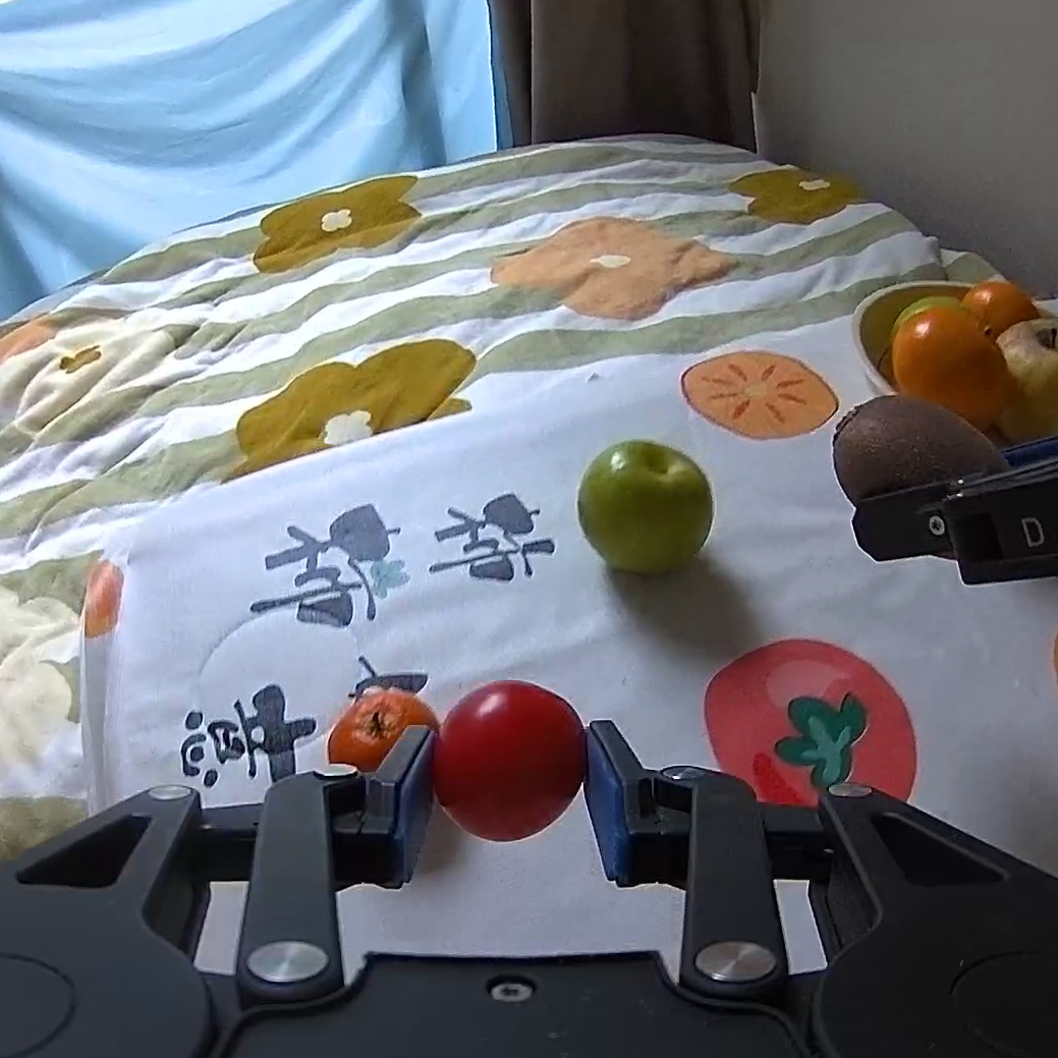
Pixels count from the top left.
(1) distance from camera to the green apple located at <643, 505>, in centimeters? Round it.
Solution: 28 cm
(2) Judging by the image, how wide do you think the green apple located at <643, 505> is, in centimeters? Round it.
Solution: 5 cm
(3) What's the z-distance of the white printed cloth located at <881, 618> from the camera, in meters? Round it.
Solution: 0.28 m
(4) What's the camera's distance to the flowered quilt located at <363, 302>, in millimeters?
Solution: 888 mm
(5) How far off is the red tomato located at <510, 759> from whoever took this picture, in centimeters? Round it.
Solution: 14 cm
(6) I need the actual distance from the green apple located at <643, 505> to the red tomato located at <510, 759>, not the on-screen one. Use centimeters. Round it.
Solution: 16 cm
